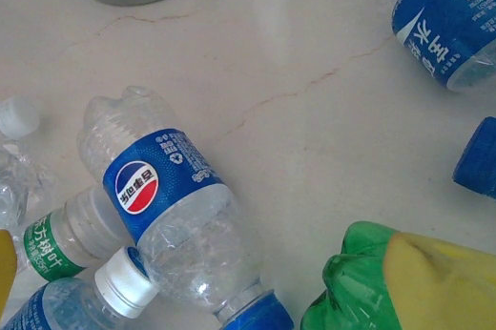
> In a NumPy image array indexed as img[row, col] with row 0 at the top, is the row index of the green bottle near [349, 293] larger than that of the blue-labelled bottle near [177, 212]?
Yes
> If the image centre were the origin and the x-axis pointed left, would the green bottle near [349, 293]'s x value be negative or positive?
Negative
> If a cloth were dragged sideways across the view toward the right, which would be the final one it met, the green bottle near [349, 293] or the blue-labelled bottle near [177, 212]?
The green bottle
